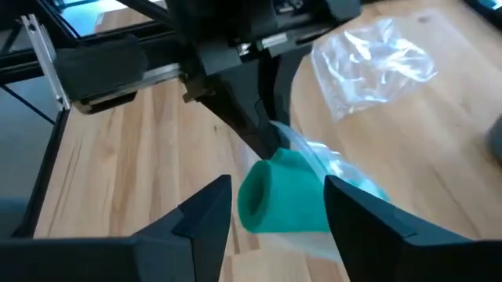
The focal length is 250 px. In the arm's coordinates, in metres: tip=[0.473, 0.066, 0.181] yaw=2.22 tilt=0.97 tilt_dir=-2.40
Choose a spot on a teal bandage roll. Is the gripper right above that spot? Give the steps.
Teal bandage roll: at (279, 195)
Spot straight below the gripper: (283, 211)
Offset right in the image ≈ -0.001 m
Offset up in the image ≈ 0.007 m
Image right, in the arm's axes = (cos(yaw), sin(yaw)) = (cos(2.22), sin(2.22)) = (-0.605, 0.797)
Image up, in the arm's axes = (-sin(yaw), cos(yaw)) = (-0.797, -0.605)
Move = offset right * image right + offset up * image up = -0.001 * (-0.605, 0.797) + 0.007 * (-0.797, -0.605) = (-0.005, -0.005) m
Goal = tip + move = (0.473, 0.066) + (-0.005, -0.005) = (0.468, 0.061) m
Length of the move = sqrt((-0.005)^2 + (-0.005)^2) = 0.007 m
Lined up (within 0.02 m)? 0.007 < 0.02, so yes
